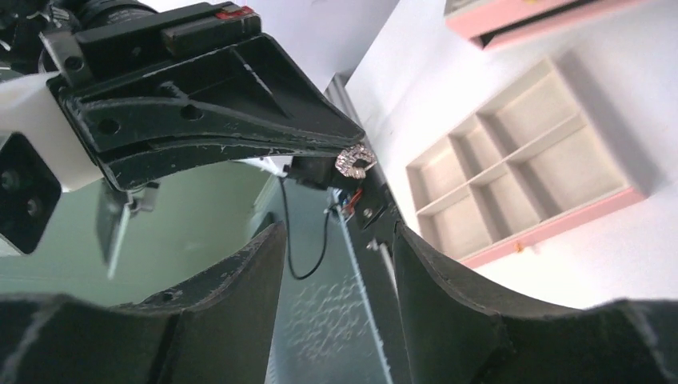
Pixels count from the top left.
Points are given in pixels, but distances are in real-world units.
The Euclidean distance from pixel (282, 149) to pixel (376, 115) measures 49 cm.
Seen from the camera, pixel (416, 174) lies at a depth of 50 cm.
The depth at pixel (557, 26) is 38 cm.
The estimated depth of pixel (376, 115) from the camera is 64 cm.
The camera's distance to pixel (333, 202) comes out to 68 cm.
